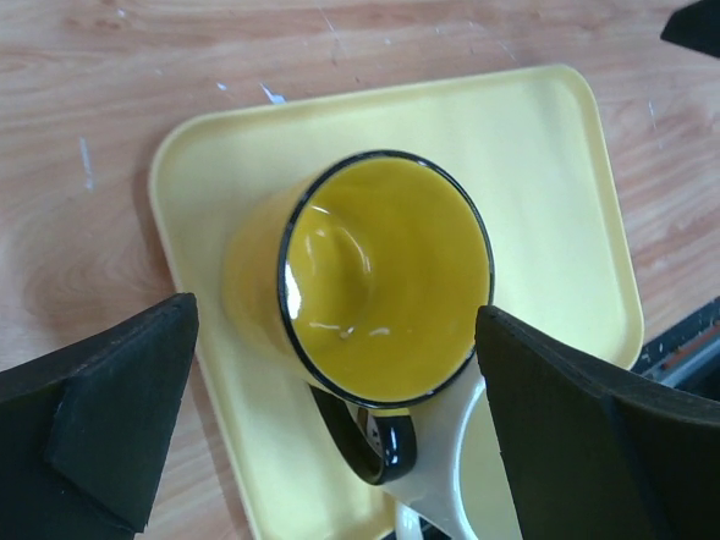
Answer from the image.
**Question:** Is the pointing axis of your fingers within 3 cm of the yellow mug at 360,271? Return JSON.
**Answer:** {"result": false}

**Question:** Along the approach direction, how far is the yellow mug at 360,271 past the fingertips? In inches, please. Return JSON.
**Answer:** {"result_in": 2.5}

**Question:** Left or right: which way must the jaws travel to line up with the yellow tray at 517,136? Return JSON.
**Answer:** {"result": "right"}

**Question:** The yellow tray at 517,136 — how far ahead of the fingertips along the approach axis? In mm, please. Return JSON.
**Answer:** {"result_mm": 181}

